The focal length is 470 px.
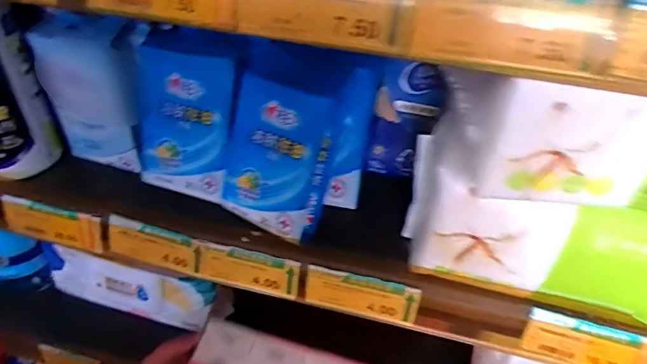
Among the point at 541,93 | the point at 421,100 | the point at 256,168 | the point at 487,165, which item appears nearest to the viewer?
the point at 541,93

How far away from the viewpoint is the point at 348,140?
39.7 cm

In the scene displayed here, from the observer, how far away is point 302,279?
1.247 ft

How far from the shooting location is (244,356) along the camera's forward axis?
46.5 centimetres

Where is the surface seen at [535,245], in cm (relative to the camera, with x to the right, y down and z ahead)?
(13.7, 4.1, 30.6)

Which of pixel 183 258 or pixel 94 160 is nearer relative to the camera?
pixel 183 258

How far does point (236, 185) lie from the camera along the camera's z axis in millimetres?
398

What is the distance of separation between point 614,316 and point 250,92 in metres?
0.316

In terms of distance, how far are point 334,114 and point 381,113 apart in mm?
83

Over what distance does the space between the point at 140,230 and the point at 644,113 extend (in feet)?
1.176

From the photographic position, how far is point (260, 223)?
387mm

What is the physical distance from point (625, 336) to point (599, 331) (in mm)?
18

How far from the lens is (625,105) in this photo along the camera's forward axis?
0.230m

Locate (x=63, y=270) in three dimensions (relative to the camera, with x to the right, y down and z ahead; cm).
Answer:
(-34.3, 11.7, 62.5)

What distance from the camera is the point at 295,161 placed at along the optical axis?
367 mm

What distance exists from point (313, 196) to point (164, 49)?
17.0 centimetres

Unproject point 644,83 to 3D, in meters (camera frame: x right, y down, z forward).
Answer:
(0.148, -0.046, 0.219)

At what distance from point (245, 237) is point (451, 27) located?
23.2cm

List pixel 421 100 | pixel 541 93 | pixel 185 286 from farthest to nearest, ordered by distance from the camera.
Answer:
pixel 185 286, pixel 421 100, pixel 541 93

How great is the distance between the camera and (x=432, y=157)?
327mm

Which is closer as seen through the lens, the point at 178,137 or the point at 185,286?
the point at 178,137

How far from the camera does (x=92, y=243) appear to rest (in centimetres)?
42.3
